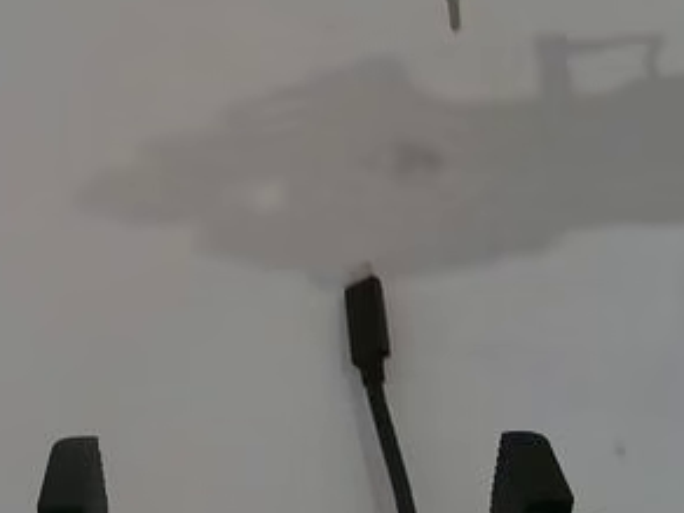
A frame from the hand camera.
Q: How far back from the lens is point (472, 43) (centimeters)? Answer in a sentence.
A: That's 36.1 centimetres.
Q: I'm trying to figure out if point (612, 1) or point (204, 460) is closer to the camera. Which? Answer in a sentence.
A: Point (204, 460) is nearer.
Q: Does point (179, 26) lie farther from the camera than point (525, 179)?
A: Yes.
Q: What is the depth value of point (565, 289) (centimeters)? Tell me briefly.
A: About 29.5 centimetres from the camera.
